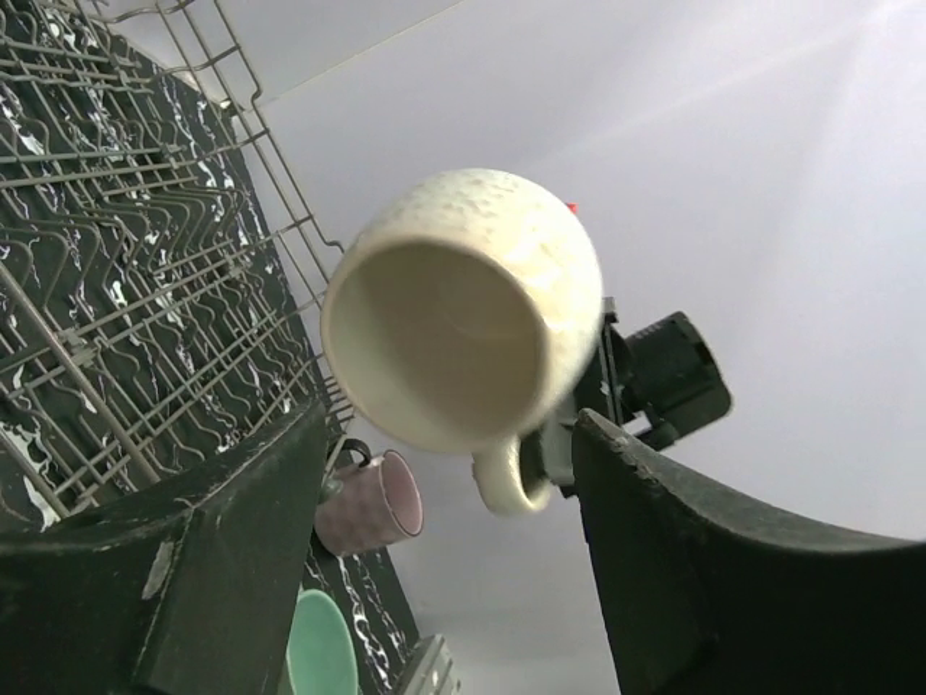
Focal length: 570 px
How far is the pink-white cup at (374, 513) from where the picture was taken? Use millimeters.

534 millimeters.

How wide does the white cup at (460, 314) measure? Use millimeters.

83 millimeters.

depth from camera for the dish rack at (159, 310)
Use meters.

0.459 meters.

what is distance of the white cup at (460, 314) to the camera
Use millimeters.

204 millimeters.

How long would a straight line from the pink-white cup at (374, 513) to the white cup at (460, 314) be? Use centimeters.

37.7 centimeters.

